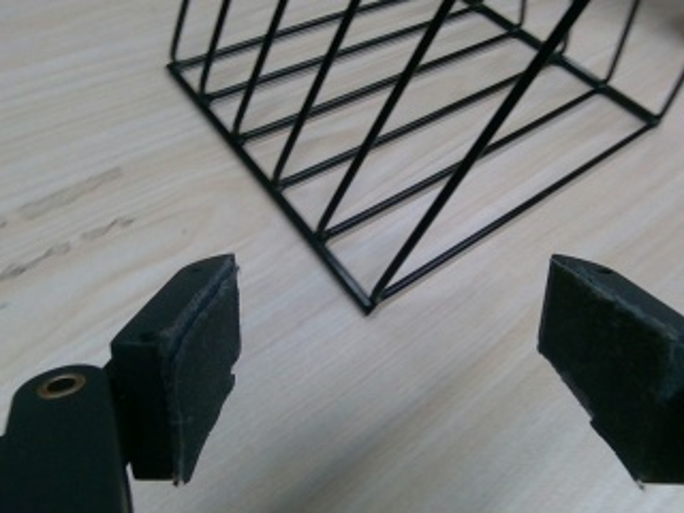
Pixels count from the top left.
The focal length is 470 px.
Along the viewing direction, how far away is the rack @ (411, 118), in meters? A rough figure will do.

~0.23 meters

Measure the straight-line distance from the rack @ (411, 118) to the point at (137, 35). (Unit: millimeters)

~153 millimeters

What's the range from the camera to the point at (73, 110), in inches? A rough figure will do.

~8 inches

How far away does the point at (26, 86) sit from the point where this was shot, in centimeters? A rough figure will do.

~22 centimeters

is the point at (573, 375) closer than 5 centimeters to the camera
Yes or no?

no

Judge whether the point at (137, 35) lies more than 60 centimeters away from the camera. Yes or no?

no

